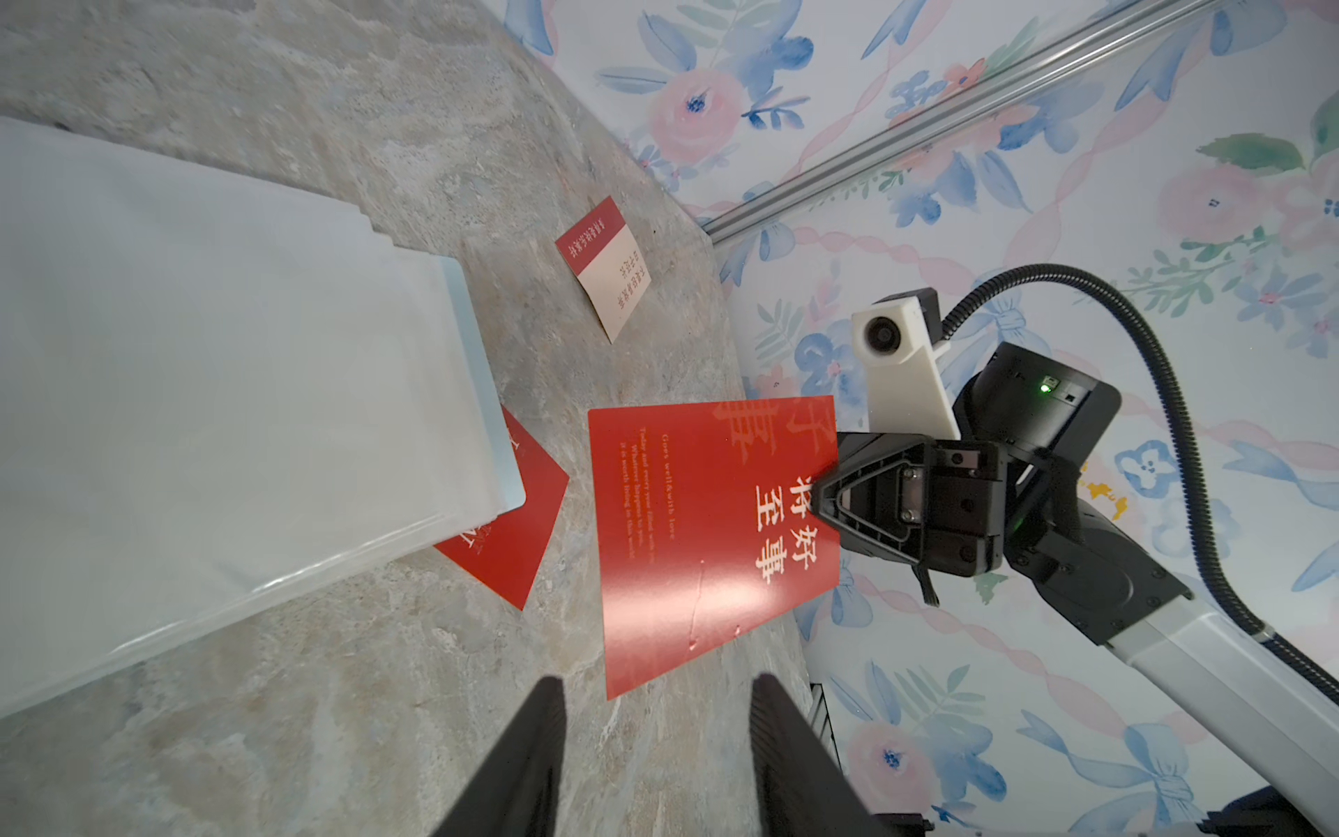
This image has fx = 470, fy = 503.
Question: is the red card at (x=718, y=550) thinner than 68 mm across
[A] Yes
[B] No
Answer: [B]

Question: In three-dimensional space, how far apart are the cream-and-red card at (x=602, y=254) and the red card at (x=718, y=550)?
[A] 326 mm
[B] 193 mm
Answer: [A]

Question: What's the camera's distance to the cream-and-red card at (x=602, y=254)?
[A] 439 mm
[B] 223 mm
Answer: [A]

